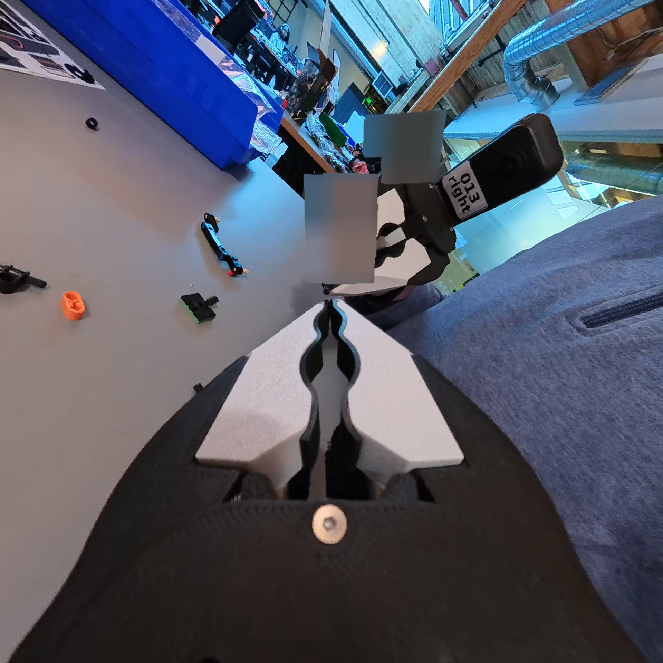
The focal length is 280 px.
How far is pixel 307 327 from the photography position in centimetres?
11.0

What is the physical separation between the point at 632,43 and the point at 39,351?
16.518 feet

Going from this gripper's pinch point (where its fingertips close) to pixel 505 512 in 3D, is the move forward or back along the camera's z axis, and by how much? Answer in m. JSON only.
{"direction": "back", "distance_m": 0.097}

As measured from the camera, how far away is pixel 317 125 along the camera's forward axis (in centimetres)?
203.9

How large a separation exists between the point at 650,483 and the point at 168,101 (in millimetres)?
583

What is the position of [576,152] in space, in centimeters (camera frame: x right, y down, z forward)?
(306.9, -224.2, 349.0)

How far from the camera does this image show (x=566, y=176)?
366.9 centimetres

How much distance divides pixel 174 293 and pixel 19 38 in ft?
1.066

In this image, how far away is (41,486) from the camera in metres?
0.112

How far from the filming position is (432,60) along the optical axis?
15.391ft

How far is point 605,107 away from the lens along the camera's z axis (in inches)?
106.73

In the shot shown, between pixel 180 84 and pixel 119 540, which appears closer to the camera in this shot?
pixel 119 540

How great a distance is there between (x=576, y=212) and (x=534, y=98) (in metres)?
1.512

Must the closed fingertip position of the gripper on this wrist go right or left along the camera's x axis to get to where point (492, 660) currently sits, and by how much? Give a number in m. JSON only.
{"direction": "right", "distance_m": 0.021}

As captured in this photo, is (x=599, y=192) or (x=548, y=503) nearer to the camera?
(x=548, y=503)

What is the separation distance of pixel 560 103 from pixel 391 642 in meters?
5.113

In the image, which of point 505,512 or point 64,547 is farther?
point 64,547

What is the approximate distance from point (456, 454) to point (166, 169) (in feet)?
1.306

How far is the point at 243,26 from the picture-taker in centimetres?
235.3

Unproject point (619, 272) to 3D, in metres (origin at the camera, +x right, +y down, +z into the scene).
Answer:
(0.224, -0.045, 0.216)

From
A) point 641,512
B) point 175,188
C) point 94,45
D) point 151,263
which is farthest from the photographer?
point 94,45

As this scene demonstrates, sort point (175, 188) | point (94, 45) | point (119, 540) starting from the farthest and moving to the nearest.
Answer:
point (94, 45) → point (175, 188) → point (119, 540)

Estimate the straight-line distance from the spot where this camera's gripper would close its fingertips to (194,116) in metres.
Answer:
0.399

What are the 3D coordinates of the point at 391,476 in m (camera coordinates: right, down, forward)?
(0.014, 0.034, 0.066)

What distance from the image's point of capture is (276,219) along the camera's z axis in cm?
45.3

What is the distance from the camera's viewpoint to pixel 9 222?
6.45 inches

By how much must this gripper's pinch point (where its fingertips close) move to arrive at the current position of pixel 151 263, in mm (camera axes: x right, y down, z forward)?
(-142, -38, 69)
